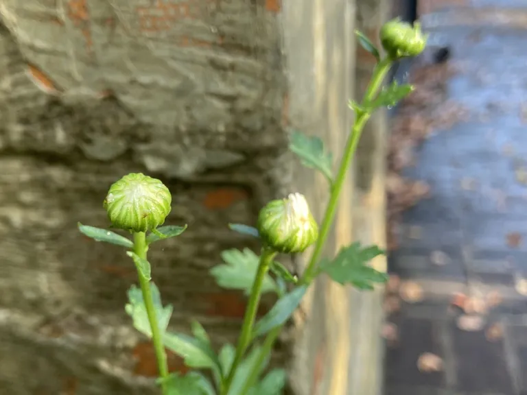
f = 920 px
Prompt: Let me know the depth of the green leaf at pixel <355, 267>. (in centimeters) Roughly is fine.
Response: 18 centimeters

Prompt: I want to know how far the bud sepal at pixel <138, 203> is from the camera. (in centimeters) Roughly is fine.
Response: 14 centimeters

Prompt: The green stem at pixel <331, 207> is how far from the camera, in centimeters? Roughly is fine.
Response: 18 centimeters

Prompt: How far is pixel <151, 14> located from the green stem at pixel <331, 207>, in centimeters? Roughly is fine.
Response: 5 centimeters

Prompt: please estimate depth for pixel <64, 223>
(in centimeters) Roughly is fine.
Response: 21 centimeters

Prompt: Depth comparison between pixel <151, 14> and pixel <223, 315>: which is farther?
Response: pixel <223, 315>

